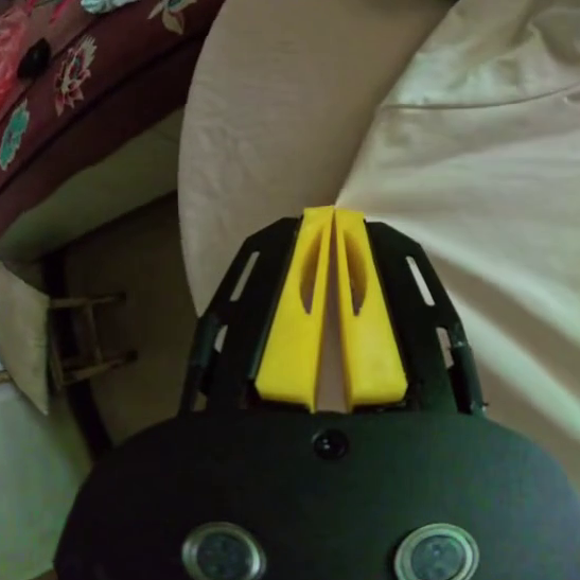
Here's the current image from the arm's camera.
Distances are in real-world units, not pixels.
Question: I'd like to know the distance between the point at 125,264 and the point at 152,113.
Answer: About 96 cm, straight-line.

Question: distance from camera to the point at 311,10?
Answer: 20 cm from the camera.

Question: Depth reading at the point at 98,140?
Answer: Roughly 52 cm from the viewpoint.

